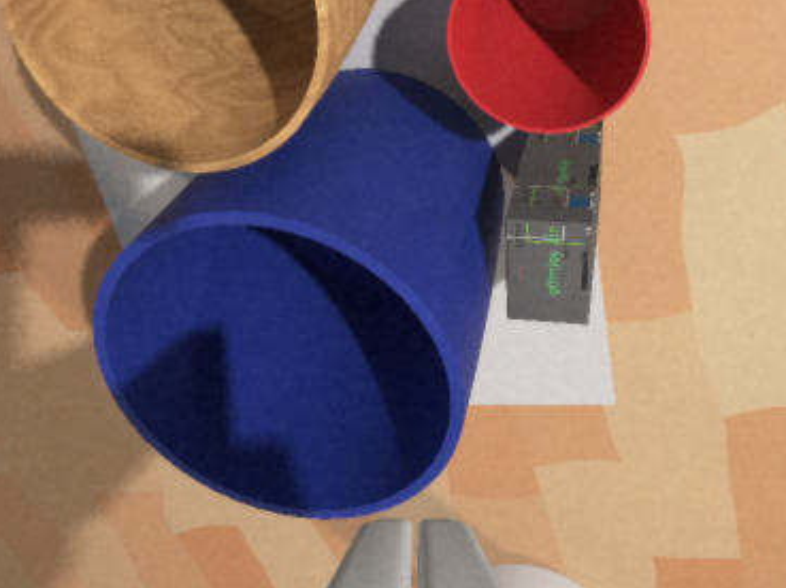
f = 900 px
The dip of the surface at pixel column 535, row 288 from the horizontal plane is 0 degrees.
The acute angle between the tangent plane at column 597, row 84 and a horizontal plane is 84 degrees.
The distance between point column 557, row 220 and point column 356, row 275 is 15.8 cm.
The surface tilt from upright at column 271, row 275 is 4 degrees.
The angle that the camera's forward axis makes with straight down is 38 degrees.
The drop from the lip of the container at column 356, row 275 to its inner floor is 13.1 cm.
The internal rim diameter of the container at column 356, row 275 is 11.8 cm.
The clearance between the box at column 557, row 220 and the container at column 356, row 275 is 0.8 cm.
